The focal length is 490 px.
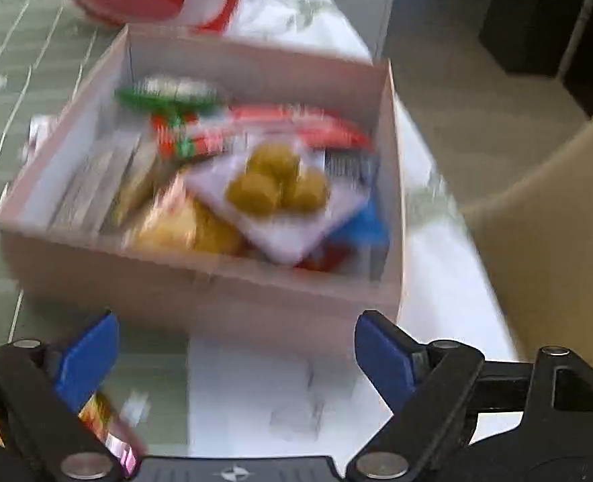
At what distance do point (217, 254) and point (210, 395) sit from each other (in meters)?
0.073

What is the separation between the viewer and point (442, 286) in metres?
0.287

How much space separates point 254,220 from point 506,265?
1.702 ft

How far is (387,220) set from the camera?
26.9cm

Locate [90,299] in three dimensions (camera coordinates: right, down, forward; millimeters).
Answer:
(-106, 32, 243)

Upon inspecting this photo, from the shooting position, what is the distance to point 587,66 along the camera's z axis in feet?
6.295

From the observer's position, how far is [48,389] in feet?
0.234

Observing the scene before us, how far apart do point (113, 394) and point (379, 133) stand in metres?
0.234

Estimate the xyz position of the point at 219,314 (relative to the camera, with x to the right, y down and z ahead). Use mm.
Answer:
(-36, 35, 233)

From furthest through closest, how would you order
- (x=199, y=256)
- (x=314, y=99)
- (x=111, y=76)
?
(x=314, y=99)
(x=111, y=76)
(x=199, y=256)

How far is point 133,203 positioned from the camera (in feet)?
0.890

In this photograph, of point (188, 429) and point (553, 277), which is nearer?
point (188, 429)

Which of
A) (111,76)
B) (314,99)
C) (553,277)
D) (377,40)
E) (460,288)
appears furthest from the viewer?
(377,40)

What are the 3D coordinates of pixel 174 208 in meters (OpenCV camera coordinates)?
(-0.064, -0.017, 0.258)

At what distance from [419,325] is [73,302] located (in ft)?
0.616

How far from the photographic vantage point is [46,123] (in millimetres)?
349

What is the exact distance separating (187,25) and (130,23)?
0.064 metres

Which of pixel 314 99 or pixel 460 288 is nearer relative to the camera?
pixel 460 288

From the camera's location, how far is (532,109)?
1.912 meters

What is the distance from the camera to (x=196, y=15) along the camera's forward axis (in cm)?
39.9

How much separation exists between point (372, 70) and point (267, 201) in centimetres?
15.0

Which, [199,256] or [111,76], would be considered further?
[111,76]

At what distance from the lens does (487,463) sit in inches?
2.30
